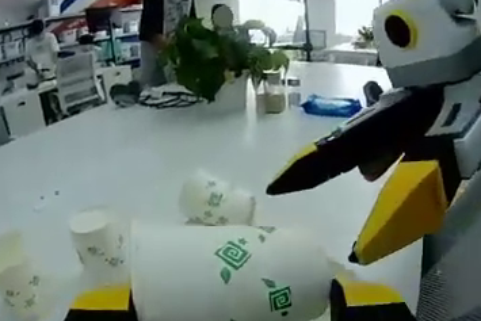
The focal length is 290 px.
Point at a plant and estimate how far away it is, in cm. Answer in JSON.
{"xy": [206, 58], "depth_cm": 74.4}
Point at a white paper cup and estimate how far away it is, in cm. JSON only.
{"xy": [98, 232], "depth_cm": 25.7}
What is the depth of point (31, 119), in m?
2.285
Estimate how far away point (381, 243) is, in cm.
10.0
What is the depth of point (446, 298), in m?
0.215
